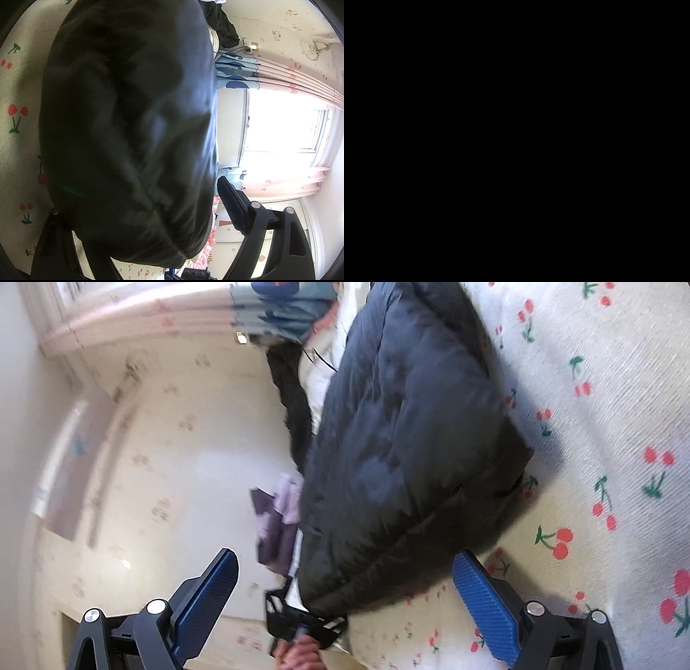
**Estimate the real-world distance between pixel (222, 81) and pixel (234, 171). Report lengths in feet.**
3.3 ft

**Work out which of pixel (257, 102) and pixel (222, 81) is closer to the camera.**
pixel (222, 81)

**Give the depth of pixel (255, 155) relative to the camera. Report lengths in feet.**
4.6 ft

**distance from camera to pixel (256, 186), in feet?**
4.7 ft

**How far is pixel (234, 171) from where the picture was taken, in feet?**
4.6 ft

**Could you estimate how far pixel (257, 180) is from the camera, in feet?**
4.6 ft

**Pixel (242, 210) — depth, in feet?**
0.2 ft

